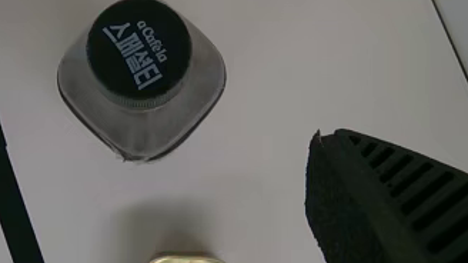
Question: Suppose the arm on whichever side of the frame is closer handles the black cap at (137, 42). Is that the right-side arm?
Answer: No.

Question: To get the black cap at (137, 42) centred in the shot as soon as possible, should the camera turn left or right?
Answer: Left.

